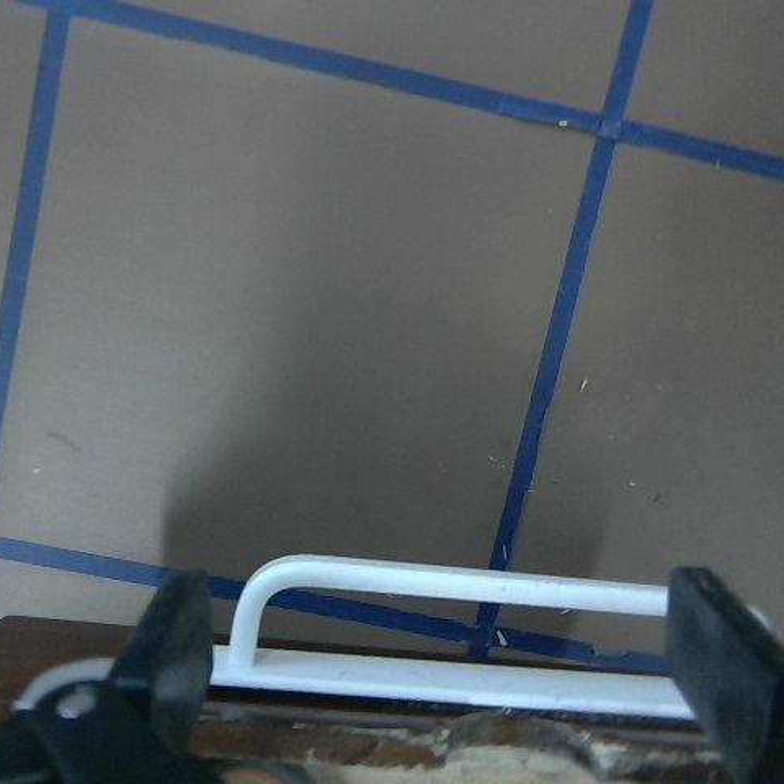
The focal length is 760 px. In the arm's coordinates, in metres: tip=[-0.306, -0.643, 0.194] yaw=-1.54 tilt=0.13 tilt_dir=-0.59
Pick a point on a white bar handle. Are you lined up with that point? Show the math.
White bar handle: pixel (453, 582)
Going straight down, the gripper lands at: (387, 432)
Gap right in the picture ≈ 0.011 m
Gap up in the picture ≈ -0.024 m
Picture right, in the arm's axes = (cos(yaw), sin(yaw)) = (cos(-1.54), sin(-1.54)) = (0.031, -1.000)
Picture up, in the arm's axes = (-sin(yaw), cos(yaw)) = (1.000, 0.031)
Move = gap right × picture right + gap up × picture up = 0.011 × (0.031, -1.000) + (-0.024) × (1.000, 0.031) = (-0.024, -0.012) m
New position = tip + move = (-0.306, -0.643) + (-0.024, -0.012) = (-0.330, -0.655) m
Distance to move = √((-0.024)² + (-0.012)²) = 0.027 m
Lined up (within 0.02 m)? 0.027 ≥ 0.02, so no
